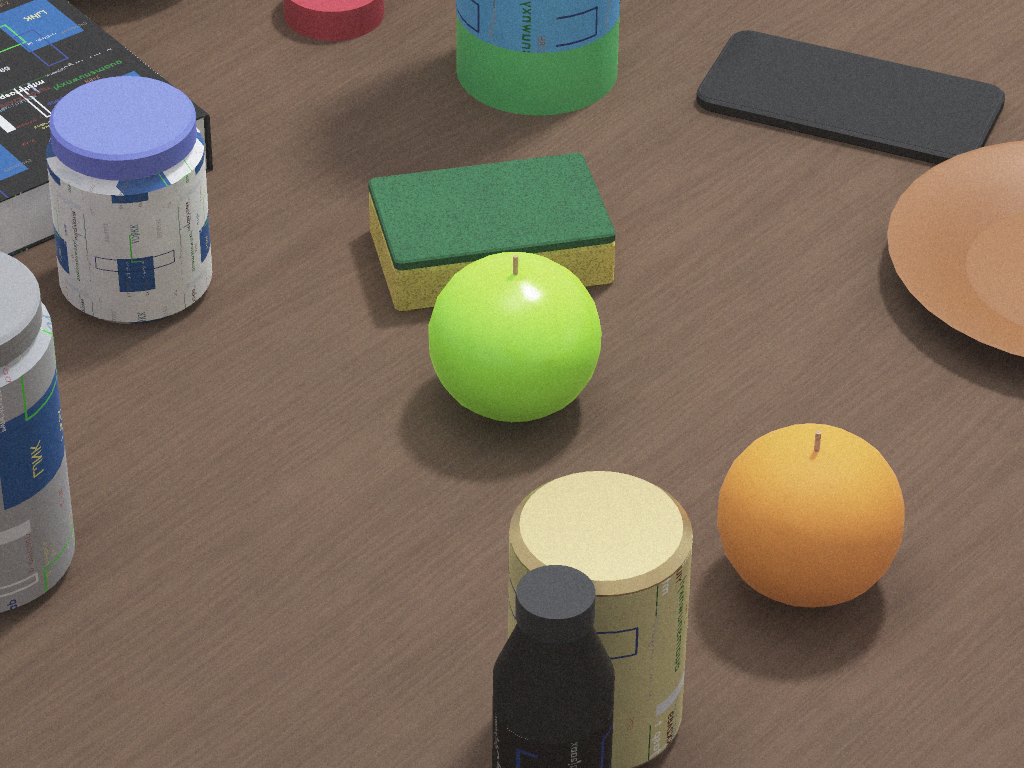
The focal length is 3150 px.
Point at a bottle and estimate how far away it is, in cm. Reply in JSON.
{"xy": [553, 678], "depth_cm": 119.3}
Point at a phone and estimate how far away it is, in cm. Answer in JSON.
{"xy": [850, 97], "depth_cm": 168.4}
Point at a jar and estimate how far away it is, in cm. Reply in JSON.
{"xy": [129, 200], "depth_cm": 148.7}
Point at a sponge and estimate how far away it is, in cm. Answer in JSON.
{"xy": [488, 221], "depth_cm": 155.5}
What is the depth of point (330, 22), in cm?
172.9
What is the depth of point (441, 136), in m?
1.67
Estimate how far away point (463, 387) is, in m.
1.45
